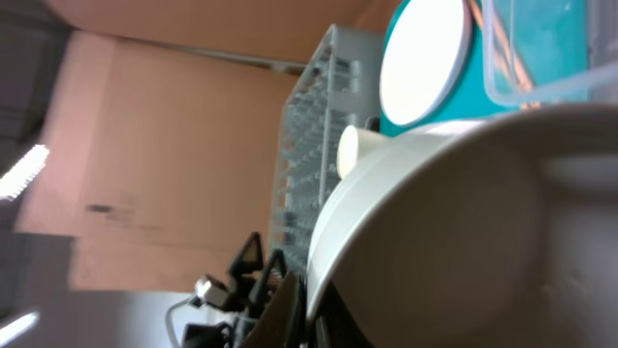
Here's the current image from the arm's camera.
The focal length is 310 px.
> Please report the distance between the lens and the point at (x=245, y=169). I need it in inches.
42.8
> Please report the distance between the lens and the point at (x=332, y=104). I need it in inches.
20.3
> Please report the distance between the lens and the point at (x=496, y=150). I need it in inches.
4.3
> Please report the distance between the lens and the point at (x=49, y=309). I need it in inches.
90.3
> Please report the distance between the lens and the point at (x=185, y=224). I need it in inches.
40.2
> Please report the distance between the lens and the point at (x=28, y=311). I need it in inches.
89.2
